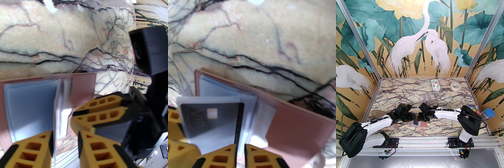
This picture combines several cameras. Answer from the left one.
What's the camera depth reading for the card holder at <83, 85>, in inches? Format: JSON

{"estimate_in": 6.5}

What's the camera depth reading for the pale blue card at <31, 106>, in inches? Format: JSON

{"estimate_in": 3.9}

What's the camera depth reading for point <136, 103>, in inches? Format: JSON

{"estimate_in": 4.1}

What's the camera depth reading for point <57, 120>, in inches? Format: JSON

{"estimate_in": 5.3}

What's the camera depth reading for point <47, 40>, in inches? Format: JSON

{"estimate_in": 4.1}

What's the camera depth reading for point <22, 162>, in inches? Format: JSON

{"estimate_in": 1.6}

